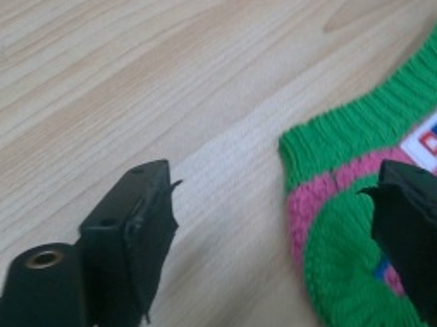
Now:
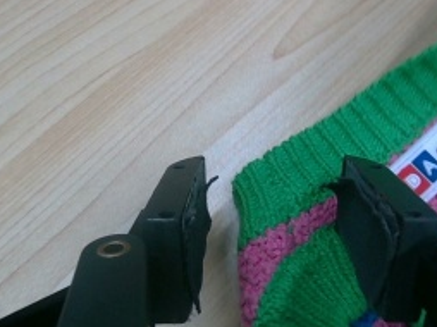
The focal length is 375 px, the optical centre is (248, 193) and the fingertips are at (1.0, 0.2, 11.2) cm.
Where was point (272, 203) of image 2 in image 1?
[318, 158]
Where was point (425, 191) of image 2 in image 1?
out of view
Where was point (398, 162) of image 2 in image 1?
[419, 130]
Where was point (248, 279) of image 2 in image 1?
[299, 213]
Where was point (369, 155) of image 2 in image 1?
[394, 127]
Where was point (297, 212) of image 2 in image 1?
[338, 164]
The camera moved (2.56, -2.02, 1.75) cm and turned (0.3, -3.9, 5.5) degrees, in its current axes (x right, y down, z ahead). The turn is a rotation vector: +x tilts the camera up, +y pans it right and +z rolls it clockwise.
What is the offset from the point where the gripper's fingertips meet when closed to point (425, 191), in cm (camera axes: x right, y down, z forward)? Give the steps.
In image 1: out of view, so can't triangulate
Estimated depth: about 10.1 cm
Right of the camera = (x - centre x) * depth / focal length = (425 - 248) * 10.1 / 375 = 4.8 cm
Down from the camera = (y - centre y) * depth / focal length = (191 - 193) * 10.1 / 375 = -0.1 cm
Offset = (right, down, depth) - fingertips = (4.8, -0.1, 10.1) - (1.0, 0.2, 11.2) = (3.8, -0.3, -1.1) cm
Between the fingers? maybe
